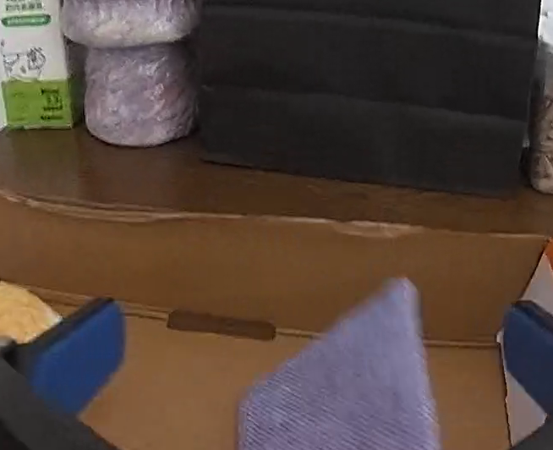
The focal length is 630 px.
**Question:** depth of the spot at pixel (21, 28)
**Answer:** 53.2 centimetres.

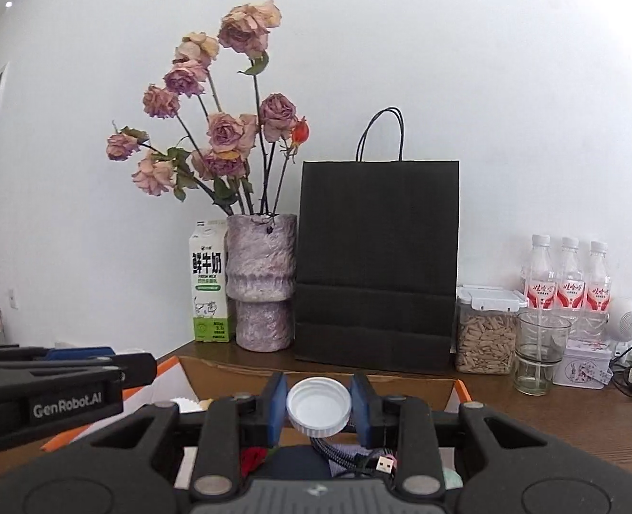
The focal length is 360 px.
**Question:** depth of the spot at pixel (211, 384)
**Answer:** 39.2 centimetres.

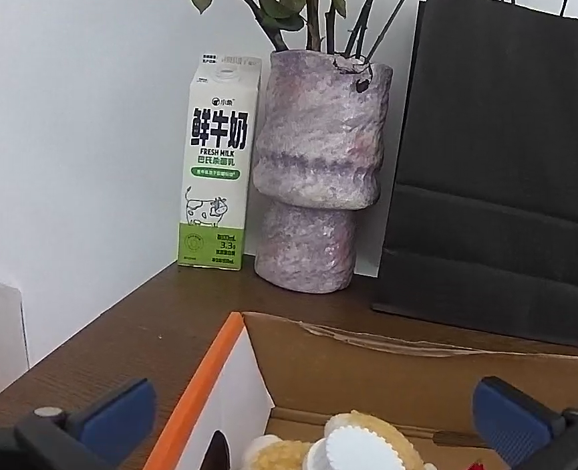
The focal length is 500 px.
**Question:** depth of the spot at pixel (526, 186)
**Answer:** 43.8 centimetres.

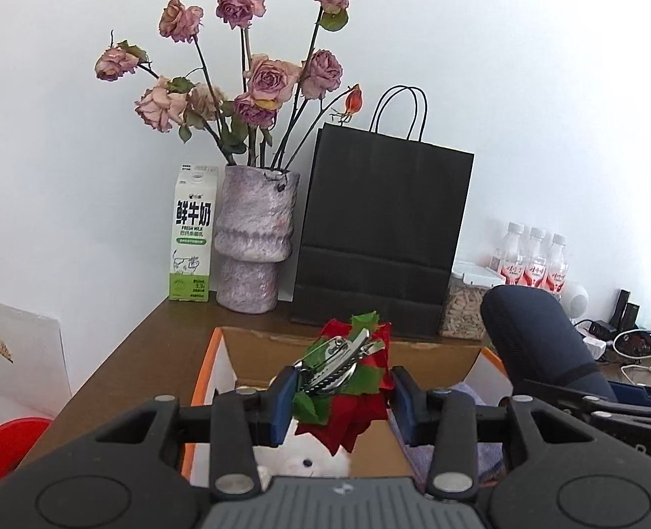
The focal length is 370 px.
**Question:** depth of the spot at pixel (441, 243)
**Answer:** 59.0 centimetres.

